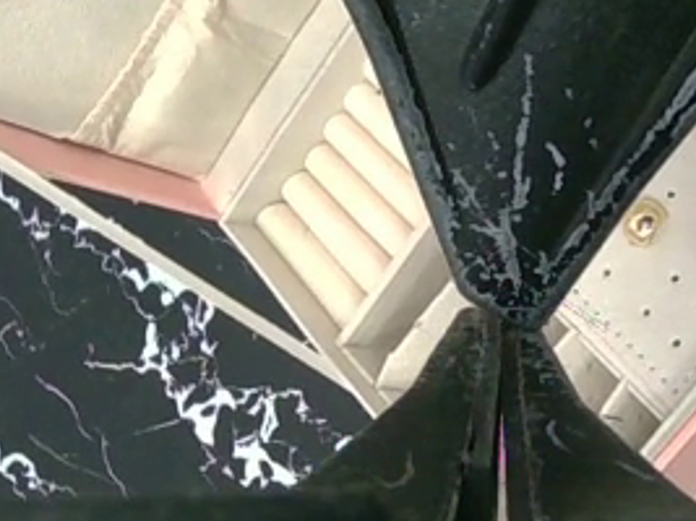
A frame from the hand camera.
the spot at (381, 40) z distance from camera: 11 centimetres
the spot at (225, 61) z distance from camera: 35 centimetres
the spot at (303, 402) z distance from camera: 45 centimetres
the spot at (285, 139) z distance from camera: 35 centimetres
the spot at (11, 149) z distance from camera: 32 centimetres
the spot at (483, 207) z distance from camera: 13 centimetres
